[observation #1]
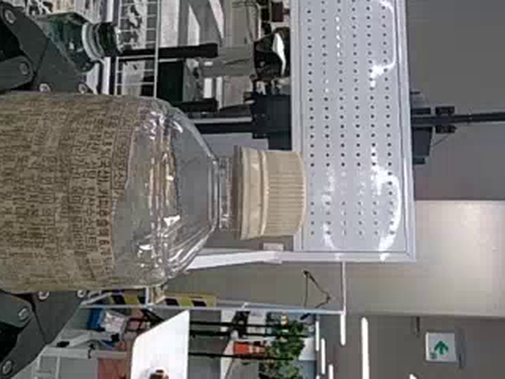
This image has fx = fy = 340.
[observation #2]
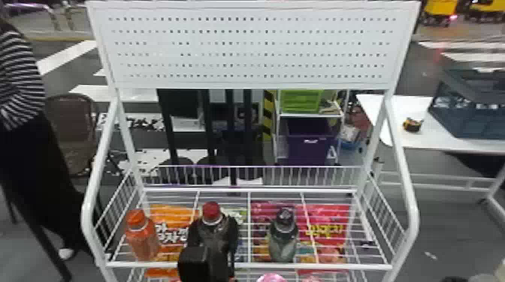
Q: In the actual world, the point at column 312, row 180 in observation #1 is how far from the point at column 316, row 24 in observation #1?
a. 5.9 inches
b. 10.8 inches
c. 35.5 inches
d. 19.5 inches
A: b. 10.8 inches
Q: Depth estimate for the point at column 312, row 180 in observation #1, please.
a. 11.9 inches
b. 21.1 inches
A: b. 21.1 inches
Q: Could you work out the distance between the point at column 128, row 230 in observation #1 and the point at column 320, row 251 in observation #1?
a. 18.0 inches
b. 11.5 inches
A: a. 18.0 inches
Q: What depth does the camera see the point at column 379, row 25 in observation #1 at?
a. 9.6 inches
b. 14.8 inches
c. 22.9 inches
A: c. 22.9 inches
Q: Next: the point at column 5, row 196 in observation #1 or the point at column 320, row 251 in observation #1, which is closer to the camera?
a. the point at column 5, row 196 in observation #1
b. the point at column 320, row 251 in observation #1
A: a. the point at column 5, row 196 in observation #1
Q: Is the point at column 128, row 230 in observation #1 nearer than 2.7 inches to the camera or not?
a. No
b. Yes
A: a. No
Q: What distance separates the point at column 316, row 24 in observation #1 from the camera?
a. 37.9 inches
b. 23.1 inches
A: b. 23.1 inches
